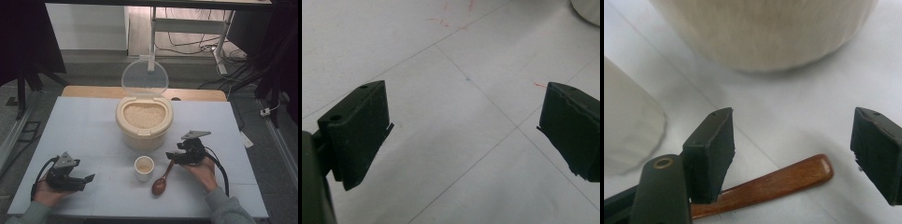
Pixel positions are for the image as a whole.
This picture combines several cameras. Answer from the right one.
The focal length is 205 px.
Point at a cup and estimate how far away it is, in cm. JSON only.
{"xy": [613, 115], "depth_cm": 10.9}
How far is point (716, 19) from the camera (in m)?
0.105
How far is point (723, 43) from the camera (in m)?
0.121
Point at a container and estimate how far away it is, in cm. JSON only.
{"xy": [768, 30], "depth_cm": 10.9}
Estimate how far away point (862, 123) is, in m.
0.087
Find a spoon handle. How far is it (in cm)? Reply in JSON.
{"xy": [773, 184], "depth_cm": 11.7}
